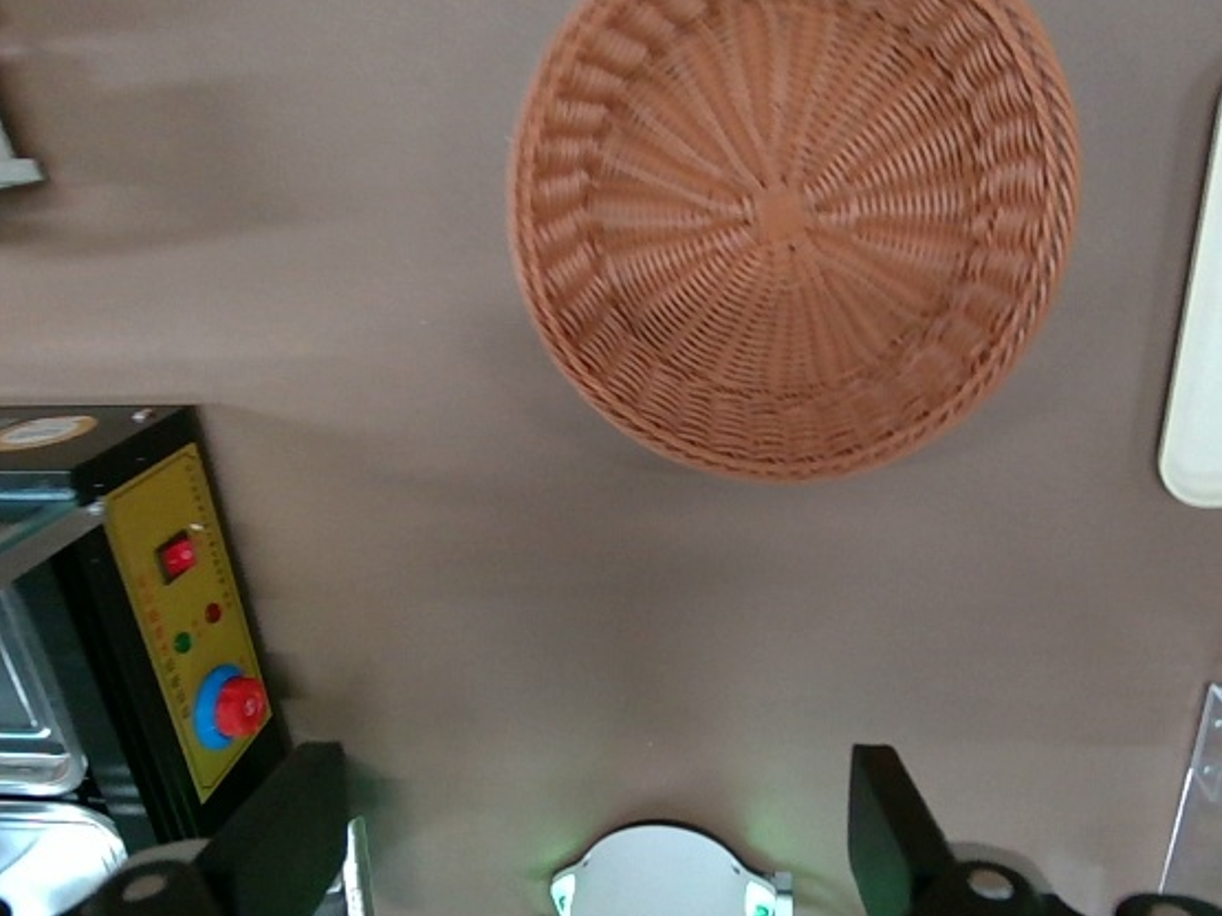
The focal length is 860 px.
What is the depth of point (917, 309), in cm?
49.4
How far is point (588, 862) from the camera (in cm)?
68.6
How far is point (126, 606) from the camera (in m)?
0.495
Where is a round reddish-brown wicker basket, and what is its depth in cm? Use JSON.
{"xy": [798, 164], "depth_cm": 46.7}
